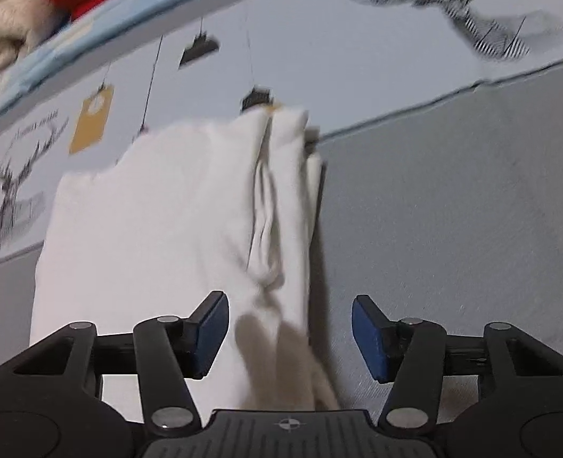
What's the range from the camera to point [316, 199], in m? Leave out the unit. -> 0.286
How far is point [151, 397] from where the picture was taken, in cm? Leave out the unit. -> 6.5
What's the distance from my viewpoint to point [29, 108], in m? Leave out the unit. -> 0.605
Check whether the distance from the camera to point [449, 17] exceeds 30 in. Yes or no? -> No
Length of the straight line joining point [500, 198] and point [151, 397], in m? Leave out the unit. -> 0.244
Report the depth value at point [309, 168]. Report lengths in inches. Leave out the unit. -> 11.6
